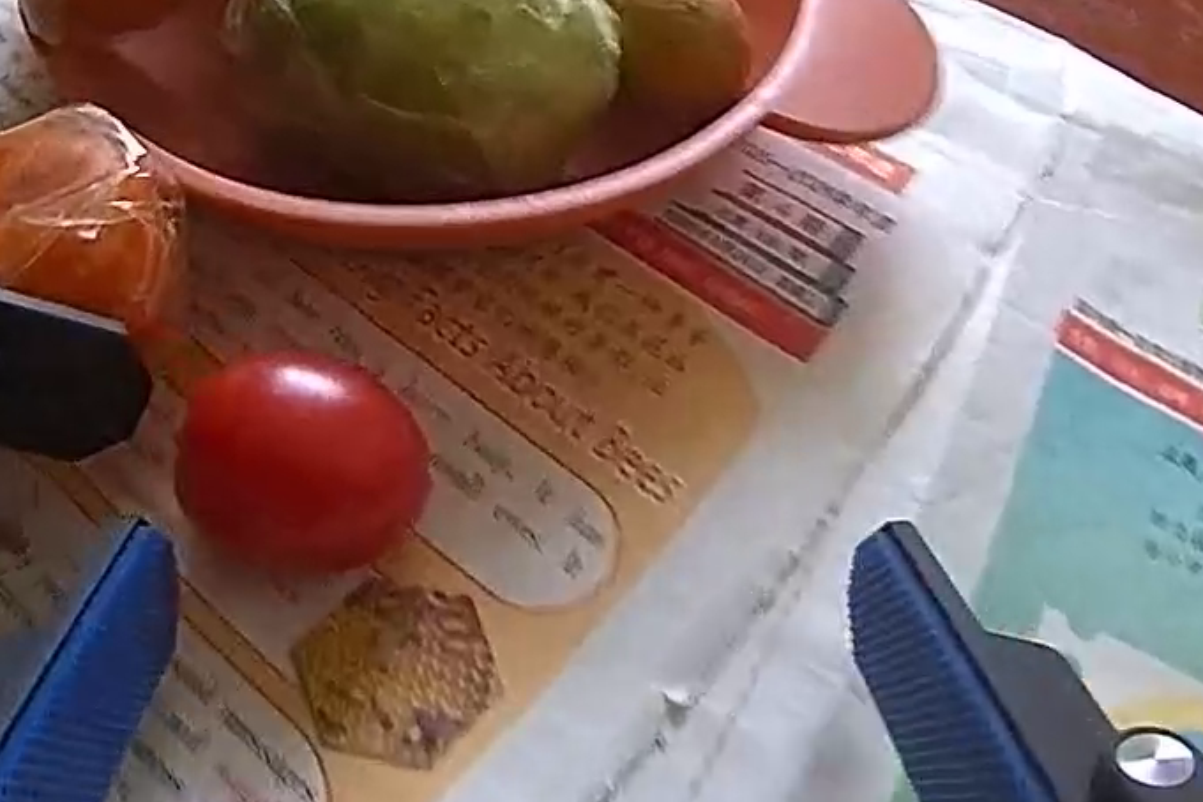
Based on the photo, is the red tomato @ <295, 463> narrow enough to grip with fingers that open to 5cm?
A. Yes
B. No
A
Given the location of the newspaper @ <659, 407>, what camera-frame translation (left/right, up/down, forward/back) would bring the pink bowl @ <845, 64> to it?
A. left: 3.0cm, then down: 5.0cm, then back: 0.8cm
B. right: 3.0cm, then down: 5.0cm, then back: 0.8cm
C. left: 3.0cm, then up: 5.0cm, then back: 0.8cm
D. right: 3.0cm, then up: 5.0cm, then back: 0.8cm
A
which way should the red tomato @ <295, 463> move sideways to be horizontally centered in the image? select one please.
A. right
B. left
A
